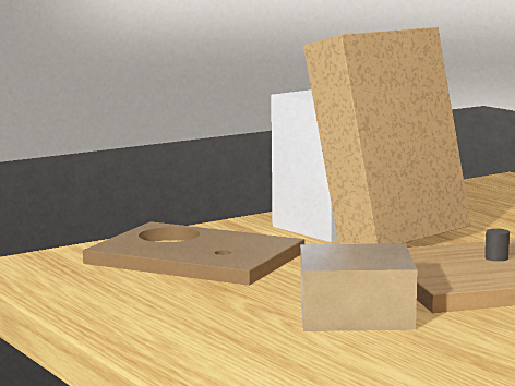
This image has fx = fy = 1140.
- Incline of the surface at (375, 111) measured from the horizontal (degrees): 75
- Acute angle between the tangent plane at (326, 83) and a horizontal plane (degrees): 90
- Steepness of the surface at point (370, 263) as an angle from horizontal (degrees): 0
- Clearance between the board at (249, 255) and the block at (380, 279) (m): 0.044
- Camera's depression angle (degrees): 12
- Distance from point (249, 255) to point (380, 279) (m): 0.142
